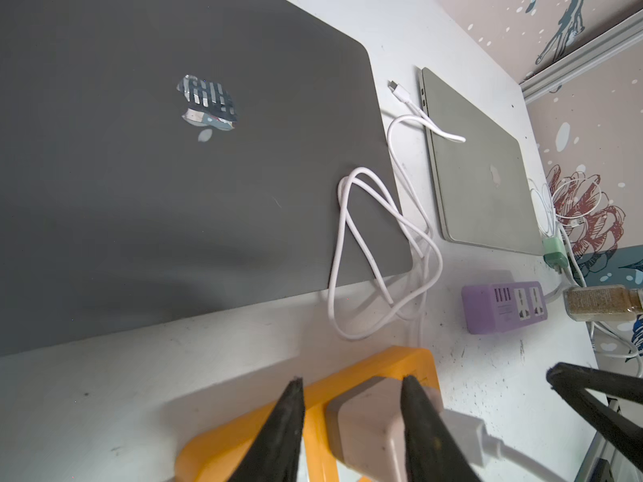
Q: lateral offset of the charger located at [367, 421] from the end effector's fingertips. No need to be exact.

right by 8 mm

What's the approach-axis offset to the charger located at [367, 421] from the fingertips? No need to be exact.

9 mm

